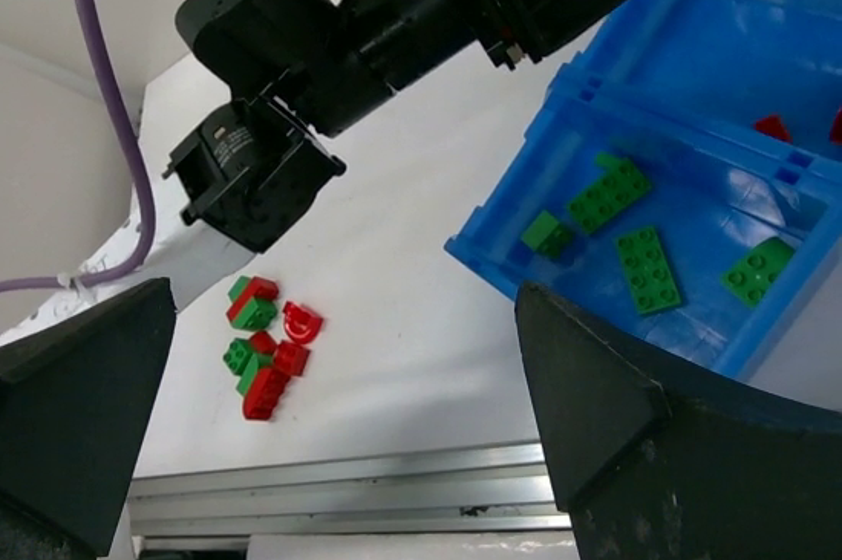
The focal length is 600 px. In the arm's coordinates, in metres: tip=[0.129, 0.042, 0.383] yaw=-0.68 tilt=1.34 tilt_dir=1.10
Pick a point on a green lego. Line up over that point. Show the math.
Green lego: pixel (652, 286)
Going straight down, the gripper lands at: (711, 405)
Error right in the picture ≈ -0.022 m
Error up in the picture ≈ 0.085 m
Picture right, in the arm's axes = (cos(yaw), sin(yaw)) = (cos(-0.68), sin(-0.68)) = (0.778, -0.629)
Picture up, in the arm's axes = (-sin(yaw), cos(yaw)) = (0.629, 0.778)
Move = error right · picture right + error up · picture up = -0.022 · (0.778, -0.629) + 0.085 · (0.629, 0.778) = (0.036, 0.080) m
Goal = tip + move = (0.129, 0.042) + (0.036, 0.080) = (0.165, 0.122) m
Distance to move = √(0.036² + 0.080²) = 0.088 m
Lined up already (within 0.02 m)? 0.088 ≥ 0.02, so no
